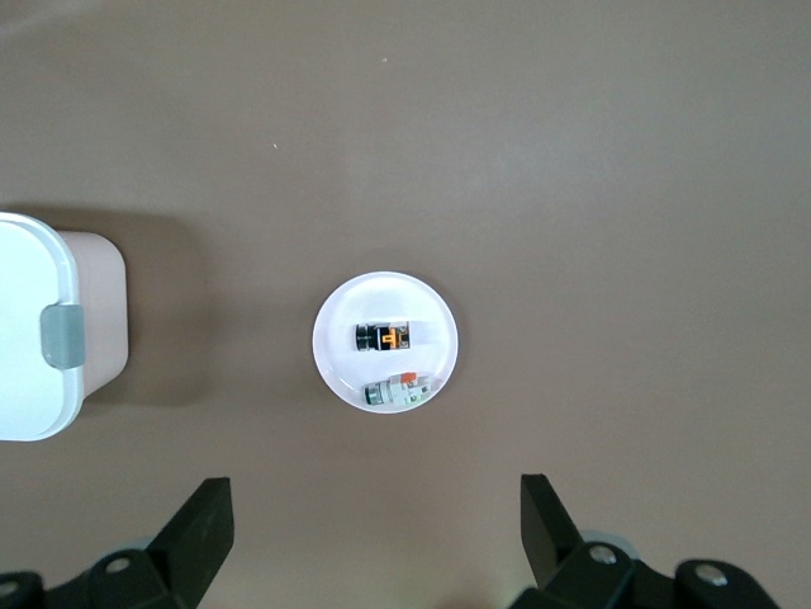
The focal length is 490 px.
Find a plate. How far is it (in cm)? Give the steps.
Position in the image: (382, 298)
Edge pixels: (313, 342), (458, 342)
Span in pixels = 458 - 313 = 145 px
Real span: about 18.5 cm
Distance from the camera = focal length * real span / span in pixels = 490 * 18.5 / 145 = 62.5 cm
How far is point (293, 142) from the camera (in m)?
0.602
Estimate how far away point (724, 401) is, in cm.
63.9
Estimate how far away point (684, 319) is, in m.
0.622
